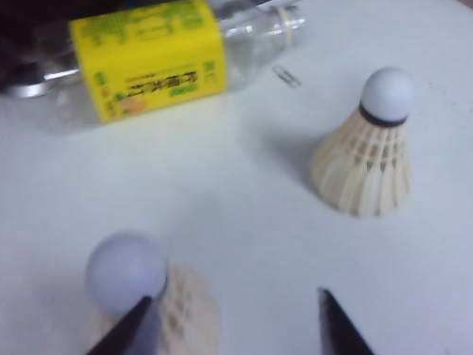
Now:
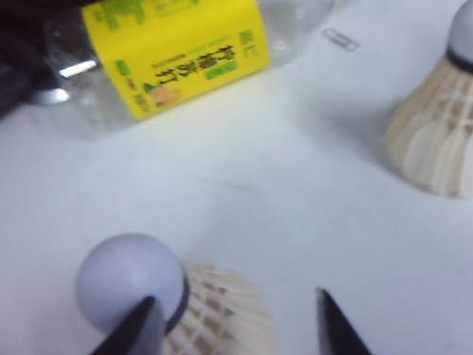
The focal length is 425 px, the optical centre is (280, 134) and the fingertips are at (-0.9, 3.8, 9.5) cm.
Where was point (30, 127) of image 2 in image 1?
[1, 116]
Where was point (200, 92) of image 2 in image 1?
[162, 106]
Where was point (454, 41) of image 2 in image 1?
[364, 100]
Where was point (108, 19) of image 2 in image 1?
[93, 35]
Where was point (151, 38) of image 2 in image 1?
[129, 57]
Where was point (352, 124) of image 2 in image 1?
[286, 149]
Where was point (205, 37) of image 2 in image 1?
[174, 61]
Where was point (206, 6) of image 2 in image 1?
[180, 36]
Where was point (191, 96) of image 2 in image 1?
[154, 108]
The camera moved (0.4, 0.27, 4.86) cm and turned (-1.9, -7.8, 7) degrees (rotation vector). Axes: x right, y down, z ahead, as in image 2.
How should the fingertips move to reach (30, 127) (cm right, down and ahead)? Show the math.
Same point in image 1: (1, 116)
Lens distortion: small
Corrected for the turn = (1, 116) rotated by (1.9, 7.8, -7) degrees = (76, 132)
Parallax in x = 76 - 30 = 46 px
Pixels from centre = 76 - 280 = -204 px
Depth = (focal length * move right - pixels from centre * move ahead) / parallax = (425 * 0.4 - (-204) * 4.86) / 46 = (170 - (-991.44)) / 46 = 1161.44 / 46 = 25.2 cm
Right of the camera = (x - centre x) * depth / focal length = (30 - 280) * 25.2 / 425 = -14.8 cm
Down from the camera = (y - centre y) * depth / focal length = (127 - 134) * 25.2 / 425 = -0.4 cm
From the fingertips = (right, down, depth) - fingertips = (-14.8, -0.4, 25.2) - (-0.9, 3.8, 9.5) = (-13.9, -4.2, 15.7) cm
Is that point where the fingertips would close? no
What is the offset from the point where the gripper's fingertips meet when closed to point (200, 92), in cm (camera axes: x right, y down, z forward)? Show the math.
Same point in image 1: (162, 106)
Lens distortion: small
Corrected for the turn = (162, 106) rotated by (1.9, 7.8, -7) degrees = (219, 104)
Parallax in x = 219 - 200 = 19 px
Pixels from centre = 219 - 280 = -61 px
Depth = (focal length * move right - pixels from centre * move ahead) / parallax = (425 * 0.4 - (-61) * 4.86) / 19 = (170 - (-296.46)) / 19 = 466.46 / 19 = 24.6 cm
Right of the camera = (x - centre x) * depth / focal length = (200 - 280) * 24.6 / 425 = -4.6 cm
Down from the camera = (y - centre y) * depth / focal length = (92 - 134) * 24.6 / 425 = -2.4 cm
From the fingertips = (right, down, depth) - fingertips = (-4.6, -2.4, 24.6) - (-0.9, 3.8, 9.5) = (-3.7, -6.2, 15.1) cm
Is that point where the fingertips would close? no
